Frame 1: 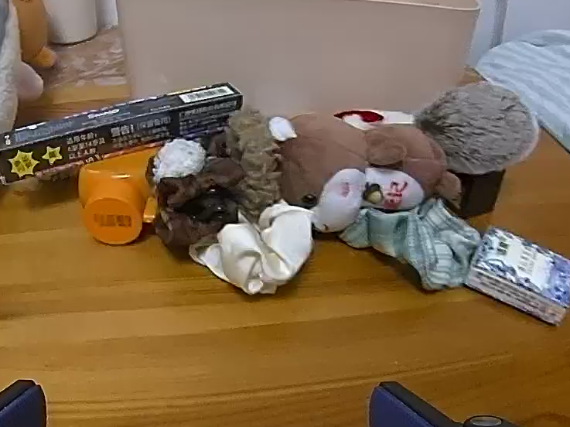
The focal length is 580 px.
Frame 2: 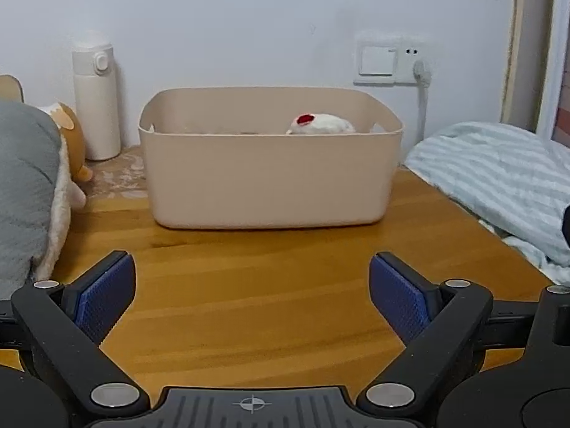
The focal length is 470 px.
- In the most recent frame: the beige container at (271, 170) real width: 28 centimetres
